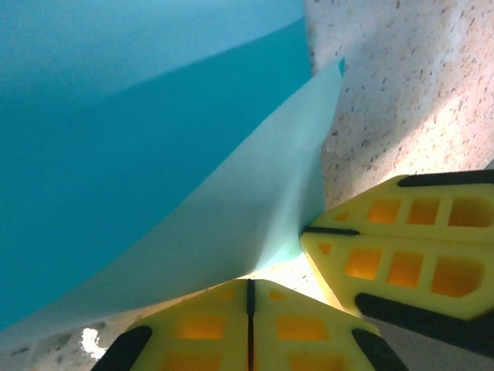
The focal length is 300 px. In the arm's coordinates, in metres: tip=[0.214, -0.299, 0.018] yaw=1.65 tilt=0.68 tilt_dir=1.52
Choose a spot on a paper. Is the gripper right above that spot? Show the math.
Paper: at (237, 226)
Spot straight below the gripper: (237, 281)
Gap right in the picture ≈ 0.001 m
Gap up in the picture ≈ 0.023 m
Picture right, in the arm's axes = (cos(yaw), sin(yaw)) = (cos(1.65), sin(1.65)) = (-0.079, 0.997)
Picture up, in the arm's axes = (-sin(yaw), cos(yaw)) = (-0.997, -0.079)
Move = gap right × picture right + gap up × picture up = 0.001 × (-0.079, 0.997) + 0.023 × (-0.997, -0.079) = (-0.023, -0.001) m
New position = tip + move = (0.214, -0.299) + (-0.023, -0.001) = (0.191, -0.300) m
Distance to move = √((-0.023)² + (-0.001)²) = 0.023 m
Lined up (within 0.02 m)? 0.023 ≥ 0.02, so no
